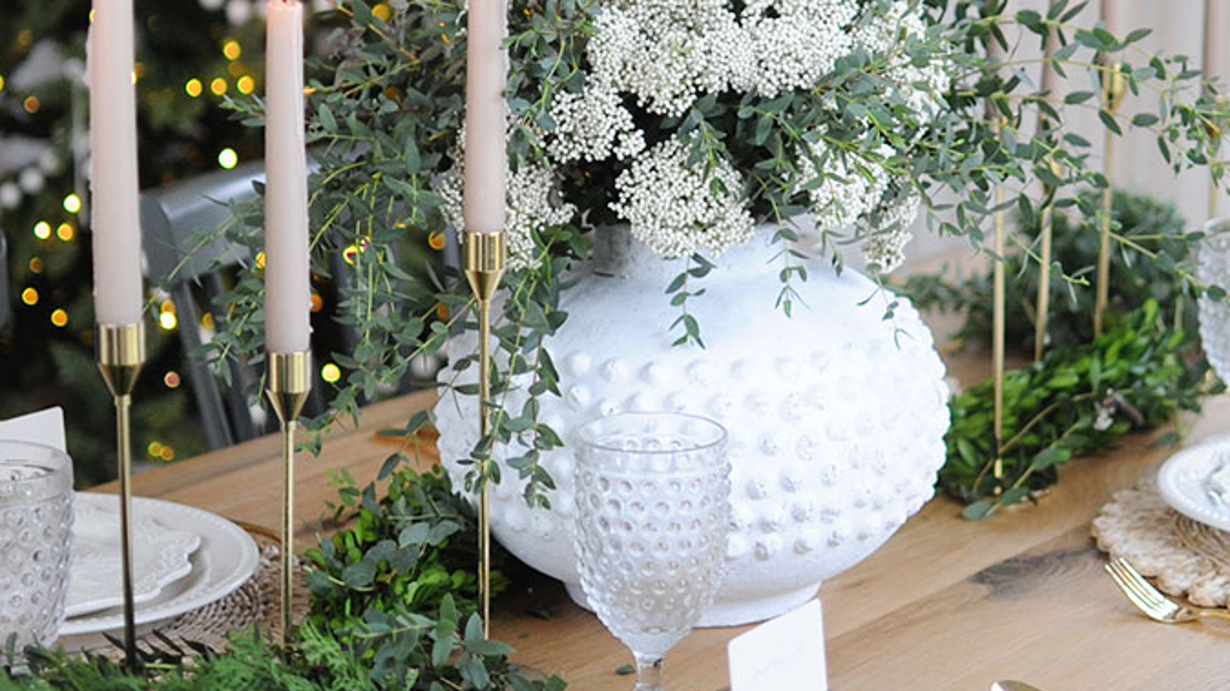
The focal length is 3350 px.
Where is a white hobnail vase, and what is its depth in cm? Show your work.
Pixel: (769, 396)
Edge pixels: (440, 392), (942, 429)
Span in pixels = √((942 − 440)² + (429 − 392)²) = 503 px
True span ≈ 29.5 cm
Distance from the camera = focal length × true span ÷ span in pixels = 3350 × 29.5 ÷ 503 = 196.5 cm
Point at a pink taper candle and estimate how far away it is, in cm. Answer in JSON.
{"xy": [484, 4], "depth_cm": 178.3}
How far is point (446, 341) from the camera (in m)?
2.04
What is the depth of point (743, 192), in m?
1.95
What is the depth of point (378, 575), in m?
1.96
